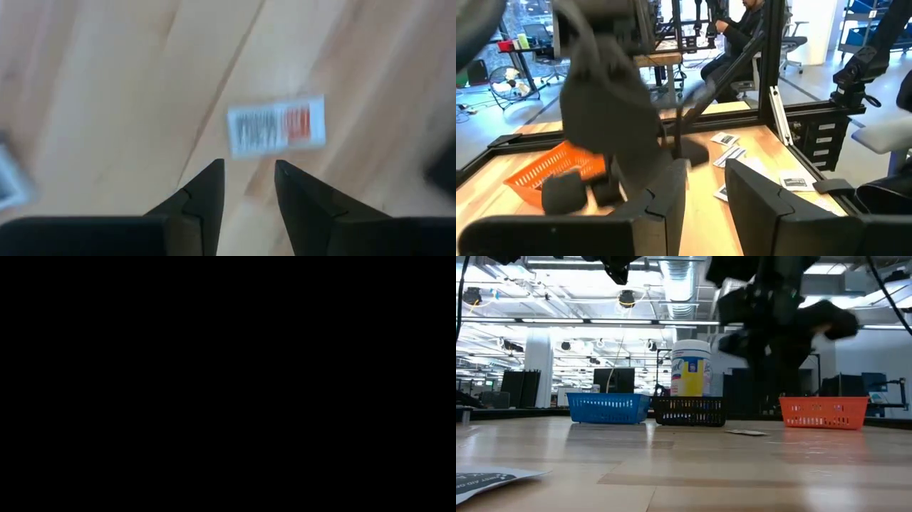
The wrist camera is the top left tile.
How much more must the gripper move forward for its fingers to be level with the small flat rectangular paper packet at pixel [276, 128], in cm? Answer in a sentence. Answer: In the gripper's forward direction, the gap from the tips to the small flat rectangular paper packet at pixel [276, 128] measures 4.7cm.
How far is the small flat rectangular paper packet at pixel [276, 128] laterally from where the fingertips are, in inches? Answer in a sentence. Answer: Lining my fingers up with the small flat rectangular paper packet at pixel [276, 128] takes a sideways move of 0.8in right.
